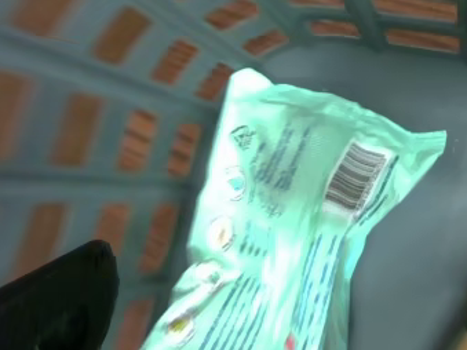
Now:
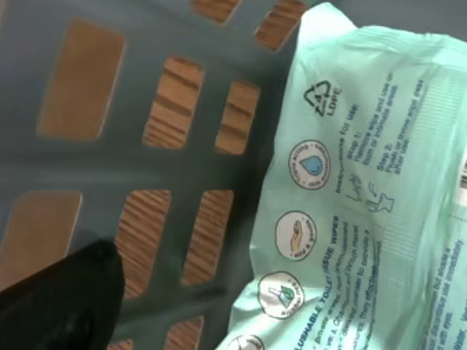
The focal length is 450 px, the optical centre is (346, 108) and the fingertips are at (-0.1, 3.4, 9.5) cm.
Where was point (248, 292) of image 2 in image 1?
[186, 276]
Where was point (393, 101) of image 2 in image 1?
[289, 140]
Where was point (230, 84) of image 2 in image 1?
[177, 127]
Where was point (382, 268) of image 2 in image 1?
[276, 254]
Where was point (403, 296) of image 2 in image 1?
[286, 272]
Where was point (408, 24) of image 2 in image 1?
[309, 81]
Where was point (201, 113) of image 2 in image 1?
[156, 150]
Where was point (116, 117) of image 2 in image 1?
[96, 153]
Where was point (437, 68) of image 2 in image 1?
[321, 117]
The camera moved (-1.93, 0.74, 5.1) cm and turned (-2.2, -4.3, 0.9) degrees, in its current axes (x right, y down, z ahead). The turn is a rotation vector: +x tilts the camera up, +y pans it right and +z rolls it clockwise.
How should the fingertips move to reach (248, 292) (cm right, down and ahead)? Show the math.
Match in image 1: (186, 276)
Lens distortion: small
With the camera's turn undone = (186, 276) rotated by (2.2, 4.3, -0.9) degrees = (227, 255)
Shift in y = 255 - 292 = -37 px
Pixels from centre = 255 - 108 = 147 px
Depth = (focal length * move down - pixels from centre * move ahead) / shift = (450 * 0.74 - 147 * 5.1) / (-37) = (333 - 749.7) / (-37) = -416.7 / (-37) = 11.3 cm
Right of the camera = (x - centre x) * depth / focal length = (248 - 346) * 11.3 / 450 = -2.5 cm
Down from the camera = (y - centre y) * depth / focal length = (292 - 108) * 11.3 / 450 = 4.6 cm
From the fingertips = (right, down, depth) - fingertips = (-2.5, 4.6, 11.3) - (-0.1, 3.4, 9.5) = (-2.4, 1.2, 1.8) cm
Is that point where the fingertips would close? no
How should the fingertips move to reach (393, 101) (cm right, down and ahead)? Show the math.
Match in image 1: (289, 140)
Lens distortion: small
With the camera's turn undone = (289, 140) rotated by (2.2, 4.3, -0.9) degrees = (324, 123)
Shift in x = 324 - 393 = -69 px
Pixels from centre = 324 - 346 = -22 px
Depth = (focal length * move right - pixels from centre * move ahead) / shift = (450 * (-1.93) - (-22) * 5.1) / (-69) = (-868.5 - (-112.2)) / (-69) = -756.3 / (-69) = 11.0 cm
Right of the camera = (x - centre x) * depth / focal length = (393 - 346) * 11.0 / 450 = 1.1 cm
Down from the camera = (y - centre y) * depth / focal length = (101 - 108) * 11.0 / 450 = -0.2 cm
From the fingertips = (right, down, depth) - fingertips = (1.1, -0.2, 11.0) - (-0.1, 3.4, 9.5) = (1.2, -3.6, 1.5) cm
Is that point where the fingertips would close? no
